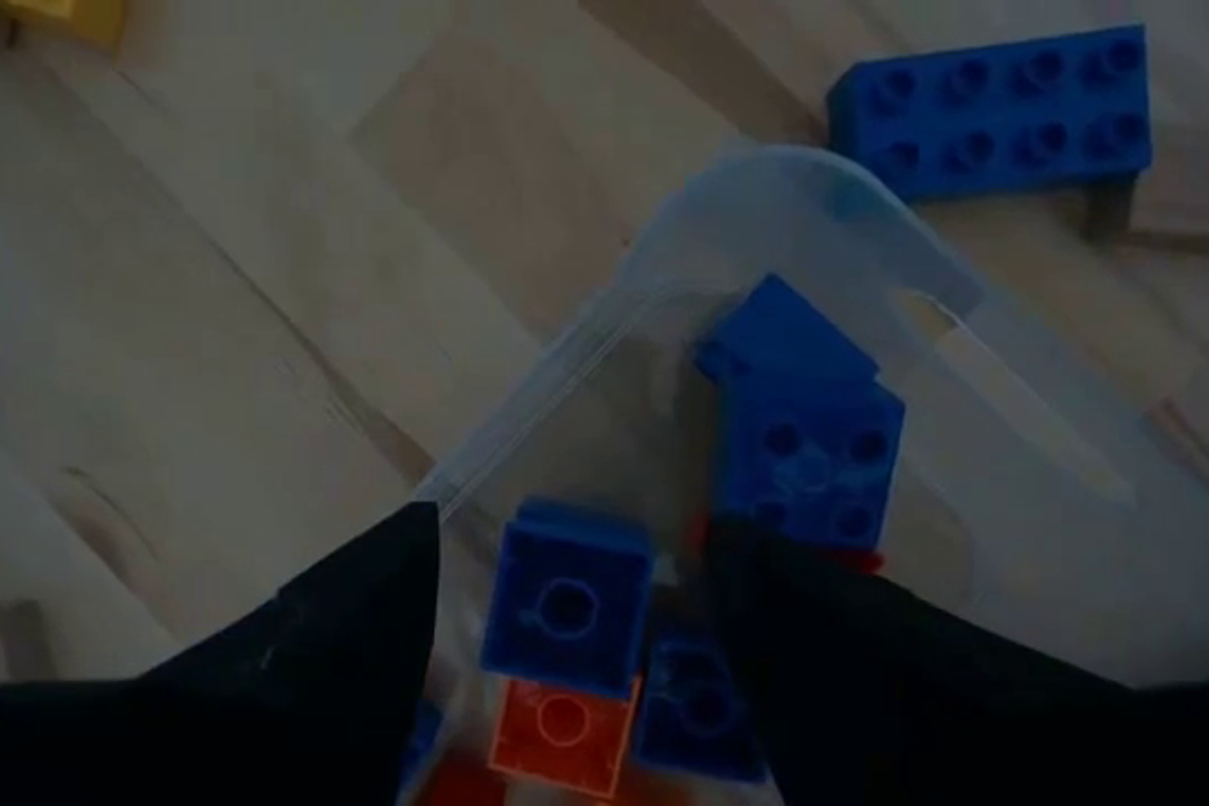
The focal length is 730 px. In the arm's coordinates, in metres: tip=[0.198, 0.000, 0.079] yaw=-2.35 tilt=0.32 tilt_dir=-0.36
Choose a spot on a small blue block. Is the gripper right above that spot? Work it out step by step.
Small blue block: pixel (578, 556)
Where the gripper would land: (595, 453)
Offset right in the image ≈ -0.002 m
Offset up in the image ≈ -0.016 m
Image right, in the arm's axes = (cos(yaw), sin(yaw)) = (cos(-2.35), sin(-2.35)) = (-0.703, -0.711)
Image up, in the arm's axes = (-sin(yaw), cos(yaw)) = (0.711, -0.703)
Move = offset right × image right + offset up × image up = -0.002 × (-0.703, -0.711) + (-0.016) × (0.711, -0.703) = (-0.010, 0.013) m
Target = tip + move = (0.198, 0.000) + (-0.010, 0.013) = (0.188, 0.013) m
Length of the move = √((-0.010)² + 0.013²) = 0.016 m
Lined up (within 0.02 m)? 0.016 < 0.02, so yes
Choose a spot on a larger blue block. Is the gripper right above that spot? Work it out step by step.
Larger blue block: pixel (1015, 115)
Where the gripper would land: (595, 453)
Offset right in the image ≈ 0.097 m
Offset up in the image ≈ 0.082 m
Image right, in the arm's axes = (cos(yaw), sin(yaw)) = (cos(-2.35), sin(-2.35)) = (-0.703, -0.711)
Image up, in the arm's axes = (-sin(yaw), cos(yaw)) = (0.711, -0.703)
Move = offset right × image right + offset up × image up = 0.097 × (-0.703, -0.711) + 0.082 × (0.711, -0.703) = (-0.010, -0.127) m
Target = tip + move = (0.198, 0.000) + (-0.010, -0.127) = (0.188, -0.127) m
Length of the move = √((-0.010)² + (-0.127)²) = 0.127 m
Lined up (within 0.02 m)? 0.127 ≥ 0.02, so no
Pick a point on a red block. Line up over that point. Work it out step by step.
Red block: pixel (563, 728)
Where the gripper would land: (595, 453)
Offset right in the image ≈ -0.006 m
Offset up in the image ≈ -0.065 m
Image right, in the arm's axes = (cos(yaw), sin(yaw)) = (cos(-2.35), sin(-2.35)) = (-0.703, -0.711)
Image up, in the arm's axes = (-sin(yaw), cos(yaw)) = (0.711, -0.703)
Move = offset right × image right + offset up × image up = -0.006 × (-0.703, -0.711) + (-0.065) × (0.711, -0.703) = (-0.042, 0.050) m
Target = tip + move = (0.198, 0.000) + (-0.042, 0.050) = (0.156, 0.050) m
Length of the move = √((-0.042)² + 0.050²) = 0.065 m
Lined up to begin with (within 0.02 m)? 0.065 ≥ 0.02, so no
